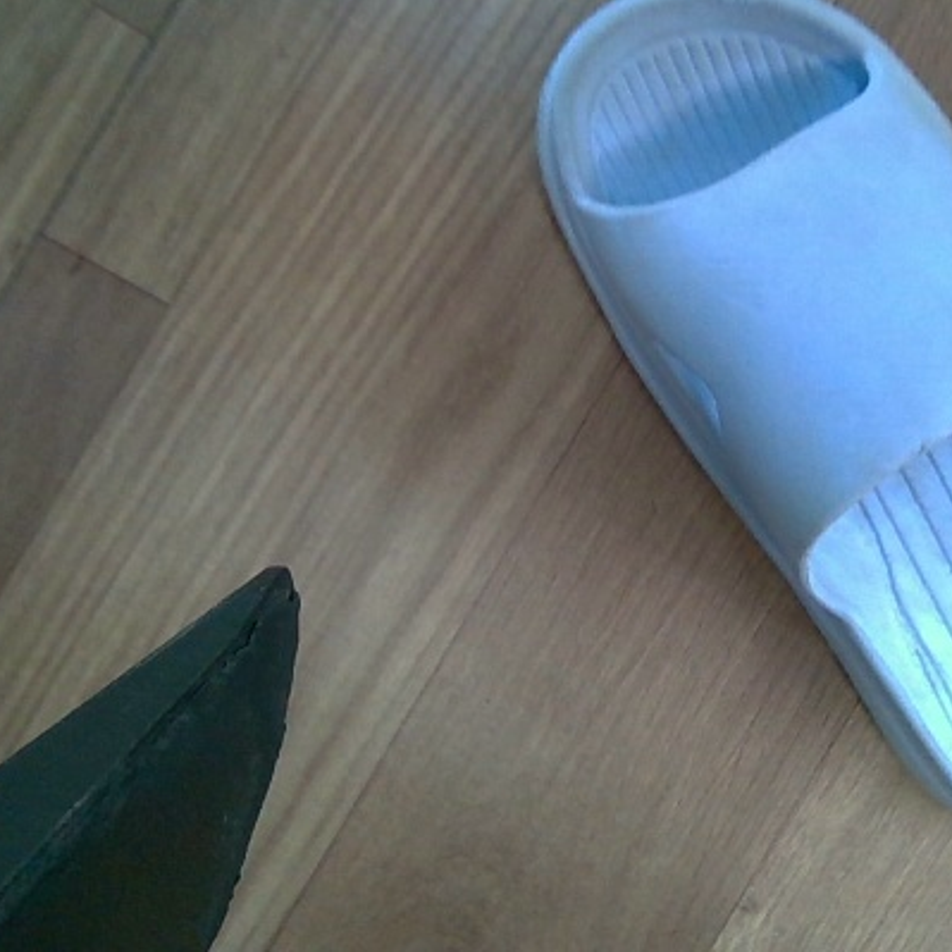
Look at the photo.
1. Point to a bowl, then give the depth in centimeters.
I'd need a view that shows the bowl, and this one doesn't.
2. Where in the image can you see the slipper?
column 821, row 330
